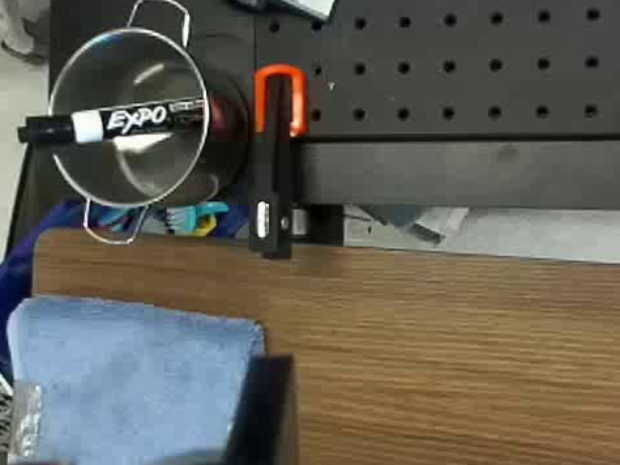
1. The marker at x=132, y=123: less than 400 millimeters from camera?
No
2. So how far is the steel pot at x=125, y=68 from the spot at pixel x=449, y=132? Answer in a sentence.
The direct distance between the steel pot at x=125, y=68 and the spot at pixel x=449, y=132 works out to 194 millimeters.
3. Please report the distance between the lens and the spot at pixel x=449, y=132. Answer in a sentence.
Measured from the camera, the spot at pixel x=449, y=132 is 525 millimeters away.
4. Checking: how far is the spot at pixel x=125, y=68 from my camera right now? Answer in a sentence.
From the lens, the spot at pixel x=125, y=68 is about 576 millimeters away.
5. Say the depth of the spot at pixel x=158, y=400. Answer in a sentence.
The distance between the camera and the spot at pixel x=158, y=400 comes out to 590 millimeters.
